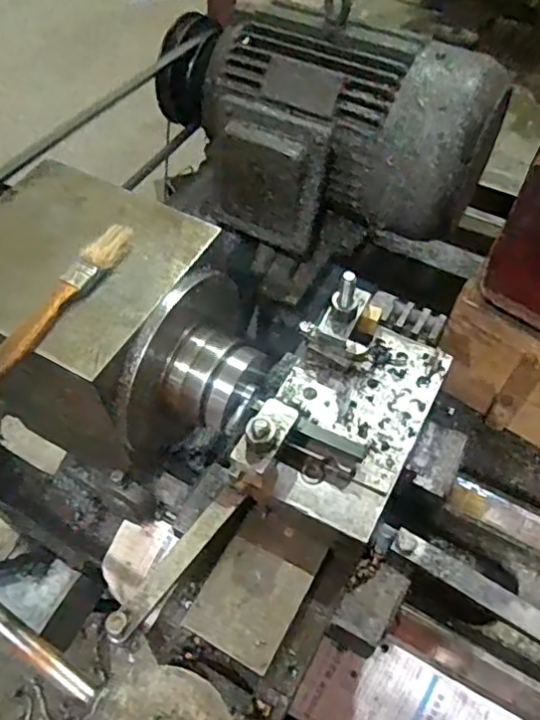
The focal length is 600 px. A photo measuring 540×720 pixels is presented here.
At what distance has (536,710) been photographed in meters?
0.421

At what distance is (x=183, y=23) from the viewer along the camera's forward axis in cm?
69.2

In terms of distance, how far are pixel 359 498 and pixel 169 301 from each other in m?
0.194

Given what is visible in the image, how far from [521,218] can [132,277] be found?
1.014 ft

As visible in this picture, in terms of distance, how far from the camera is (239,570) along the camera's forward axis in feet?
1.445

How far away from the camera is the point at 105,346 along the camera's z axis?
0.385 meters

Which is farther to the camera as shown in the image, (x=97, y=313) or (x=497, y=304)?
(x=497, y=304)

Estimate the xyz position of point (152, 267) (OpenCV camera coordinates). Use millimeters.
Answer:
(-84, -67, 428)

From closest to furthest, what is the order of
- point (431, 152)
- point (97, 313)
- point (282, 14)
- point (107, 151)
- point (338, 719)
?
point (97, 313)
point (338, 719)
point (431, 152)
point (282, 14)
point (107, 151)

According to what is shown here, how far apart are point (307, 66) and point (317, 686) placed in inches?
23.03

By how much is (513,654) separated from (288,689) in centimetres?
17.5

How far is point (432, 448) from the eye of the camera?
0.510 metres

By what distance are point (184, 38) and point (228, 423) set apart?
19.46 inches

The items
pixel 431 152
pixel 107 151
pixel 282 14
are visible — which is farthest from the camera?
pixel 107 151

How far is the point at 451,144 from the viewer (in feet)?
1.863

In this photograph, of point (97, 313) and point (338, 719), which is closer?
point (97, 313)

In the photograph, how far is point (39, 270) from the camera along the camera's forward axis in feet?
1.431

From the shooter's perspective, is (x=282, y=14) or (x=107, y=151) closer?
(x=282, y=14)

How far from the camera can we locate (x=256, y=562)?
0.444 metres

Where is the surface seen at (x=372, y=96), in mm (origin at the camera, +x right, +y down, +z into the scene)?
(99, -255, 584)

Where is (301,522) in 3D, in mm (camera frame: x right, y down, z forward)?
(24, 125, 457)

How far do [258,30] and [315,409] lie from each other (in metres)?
0.415

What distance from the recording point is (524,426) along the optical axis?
2.118 ft
